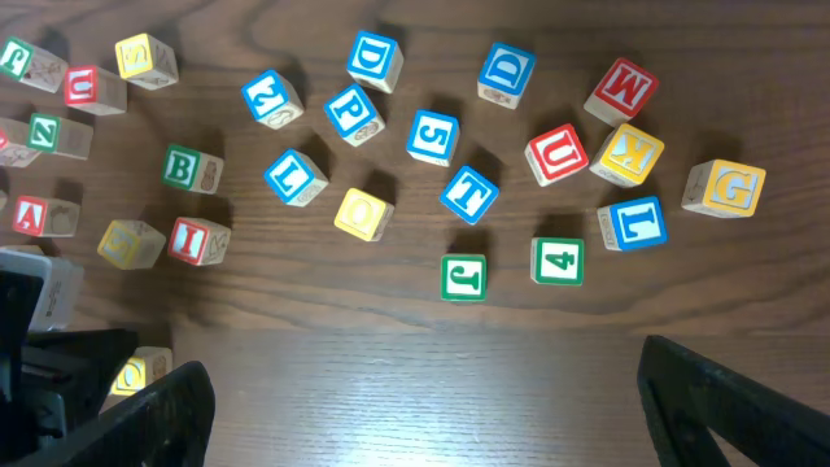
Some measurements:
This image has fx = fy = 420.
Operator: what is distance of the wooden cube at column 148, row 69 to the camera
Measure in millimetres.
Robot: Roughly 326 mm.
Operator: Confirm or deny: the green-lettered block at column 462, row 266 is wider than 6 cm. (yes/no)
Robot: No.
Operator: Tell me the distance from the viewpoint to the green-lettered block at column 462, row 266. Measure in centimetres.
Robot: Roughly 28.6 cm.
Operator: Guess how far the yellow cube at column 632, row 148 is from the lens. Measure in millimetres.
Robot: Roughly 270 mm.
